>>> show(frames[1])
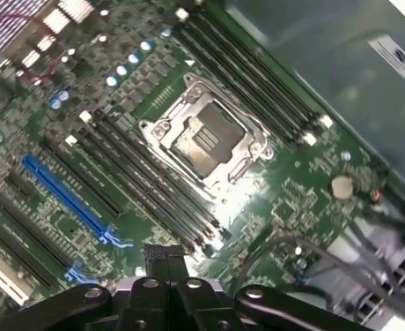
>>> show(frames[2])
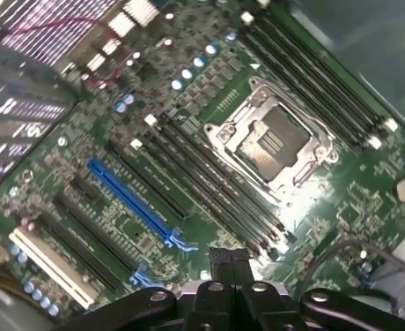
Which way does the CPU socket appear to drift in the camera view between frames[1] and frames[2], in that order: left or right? Right.
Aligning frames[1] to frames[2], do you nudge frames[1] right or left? Right.
